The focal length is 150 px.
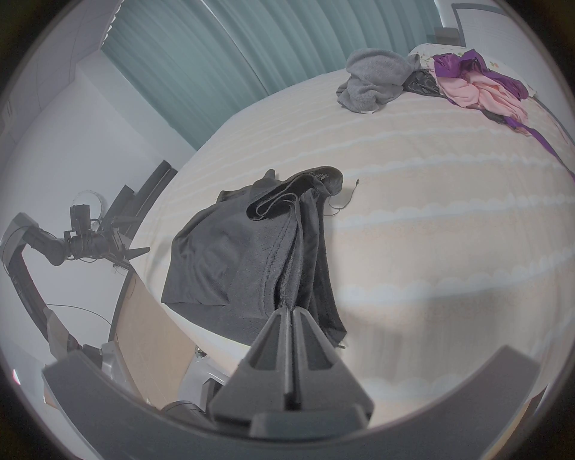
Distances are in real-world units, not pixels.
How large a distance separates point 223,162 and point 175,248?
330 mm

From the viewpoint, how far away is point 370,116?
0.797 feet

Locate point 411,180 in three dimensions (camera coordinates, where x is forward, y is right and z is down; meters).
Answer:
(0.144, 0.143, -0.057)

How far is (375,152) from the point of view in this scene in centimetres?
18.9

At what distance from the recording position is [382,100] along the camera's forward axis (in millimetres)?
244

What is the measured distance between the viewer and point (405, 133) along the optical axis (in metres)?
0.18

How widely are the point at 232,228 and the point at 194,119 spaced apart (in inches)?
92.99

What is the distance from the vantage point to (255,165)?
0.33 m

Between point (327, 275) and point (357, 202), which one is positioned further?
point (357, 202)

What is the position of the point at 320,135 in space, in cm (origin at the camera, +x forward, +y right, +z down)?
(27.5, 6.6, -18.6)

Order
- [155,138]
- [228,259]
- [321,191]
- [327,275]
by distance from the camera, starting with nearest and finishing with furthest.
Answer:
[327,275]
[321,191]
[228,259]
[155,138]

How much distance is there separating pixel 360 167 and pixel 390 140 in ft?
0.26

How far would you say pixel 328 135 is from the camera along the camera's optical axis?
264 millimetres

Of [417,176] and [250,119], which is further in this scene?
[250,119]

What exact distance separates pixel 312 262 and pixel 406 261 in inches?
3.26

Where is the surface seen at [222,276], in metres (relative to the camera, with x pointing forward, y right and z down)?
(0.172, -0.077, 0.055)

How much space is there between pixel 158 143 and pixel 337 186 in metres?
2.66

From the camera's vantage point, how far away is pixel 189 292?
187 millimetres

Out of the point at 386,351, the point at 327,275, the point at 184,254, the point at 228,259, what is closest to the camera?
the point at 386,351

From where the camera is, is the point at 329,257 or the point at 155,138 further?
the point at 155,138

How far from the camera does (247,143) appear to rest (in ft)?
1.48

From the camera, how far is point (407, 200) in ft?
0.45

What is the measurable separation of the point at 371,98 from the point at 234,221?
13.09 inches
